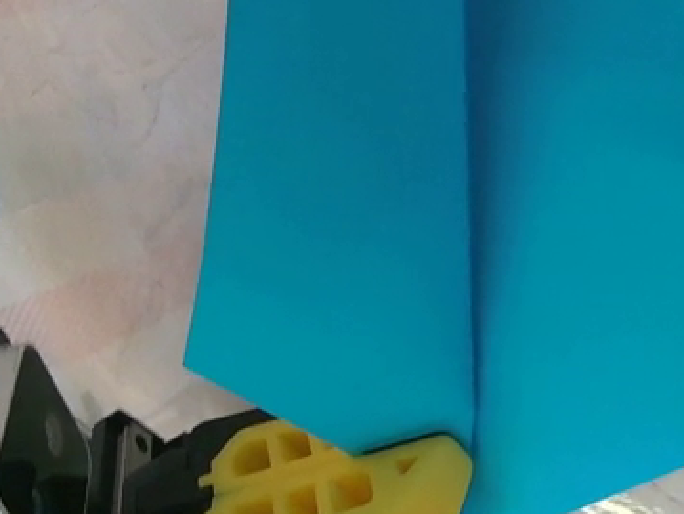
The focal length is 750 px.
I need to know which is nearer the camera, point (300, 501) or point (505, 155). Tell me briefly.
Answer: Point (505, 155), I think.
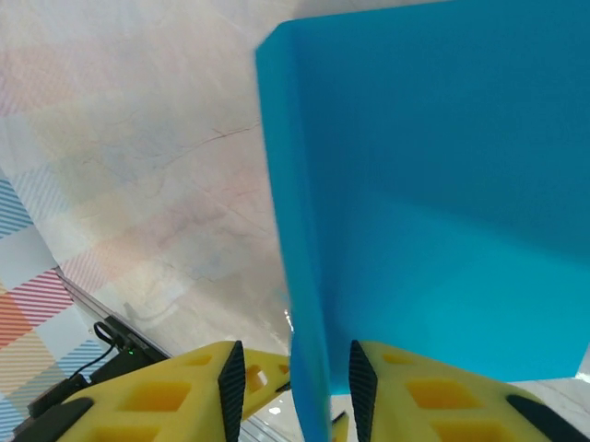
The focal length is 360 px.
I need to know which is nearer the camera, point (17, 347) or point (572, 418). Tell me briefly.
Answer: Point (572, 418), I think.
